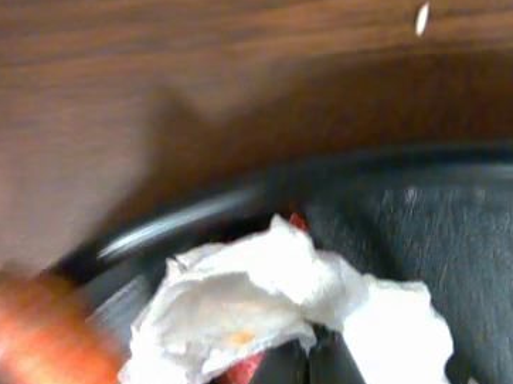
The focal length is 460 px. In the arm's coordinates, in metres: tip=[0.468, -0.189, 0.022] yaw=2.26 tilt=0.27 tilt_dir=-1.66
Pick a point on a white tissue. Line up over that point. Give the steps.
White tissue: at (247, 288)
Going straight down, the gripper lands at: (327, 281)
Gap right in the picture ≈ -0.012 m
Gap up in the picture ≈ 0.010 m
Picture right, in the arm's axes = (cos(yaw), sin(yaw)) = (cos(2.26), sin(2.26)) = (-0.636, 0.772)
Picture up, in the arm's axes = (-sin(yaw), cos(yaw)) = (-0.772, -0.636)
Move = gap right × picture right + gap up × picture up = -0.012 × (-0.636, 0.772) + 0.010 × (-0.772, -0.636) = (0.000, -0.016) m
Goal = tip + move = (0.468, -0.189) + (0.000, -0.016) = (0.468, -0.205) m
Length of the move = √(0.000² + (-0.016)²) = 0.016 m
Lined up to begin with (within 0.02 m)? 0.016 < 0.02, so yes
